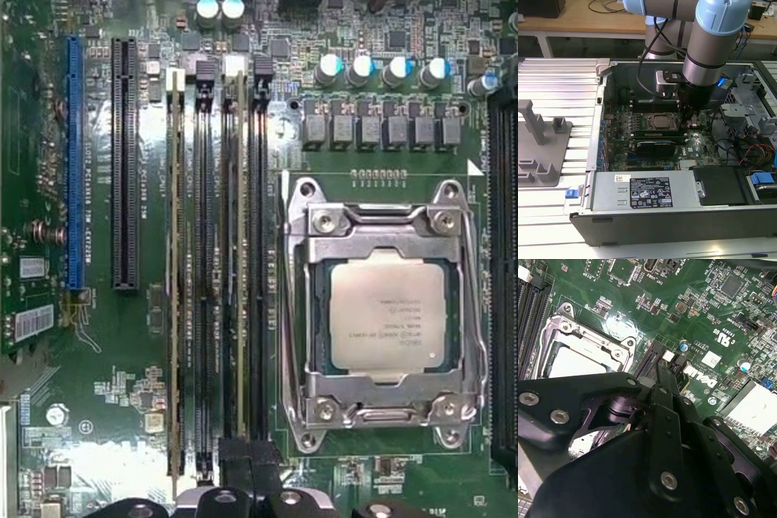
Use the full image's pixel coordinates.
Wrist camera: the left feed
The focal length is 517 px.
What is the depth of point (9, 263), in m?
0.124
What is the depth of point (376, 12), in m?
0.197
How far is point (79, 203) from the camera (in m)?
0.187
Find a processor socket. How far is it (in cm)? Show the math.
Position in the image: (386, 316)
Edge pixels: (388, 249), (388, 381)
Apparent size = 381 - 249 = 132 px
Physical size ≈ 4.8 cm
Depth = focal length · physical size / apparent size = 517 · 4.8 / 132 = 18.8 cm
